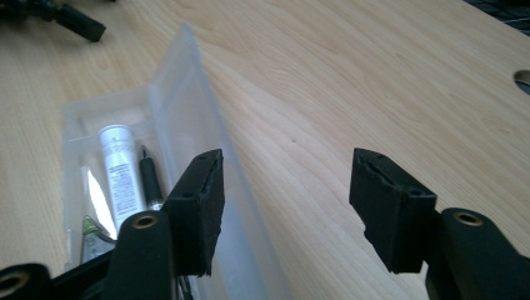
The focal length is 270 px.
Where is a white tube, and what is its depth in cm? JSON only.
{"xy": [121, 169], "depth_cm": 20.1}
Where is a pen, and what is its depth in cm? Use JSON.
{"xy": [150, 179], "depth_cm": 20.7}
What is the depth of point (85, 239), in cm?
19.2
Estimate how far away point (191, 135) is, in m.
0.244
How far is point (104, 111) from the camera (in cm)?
25.2
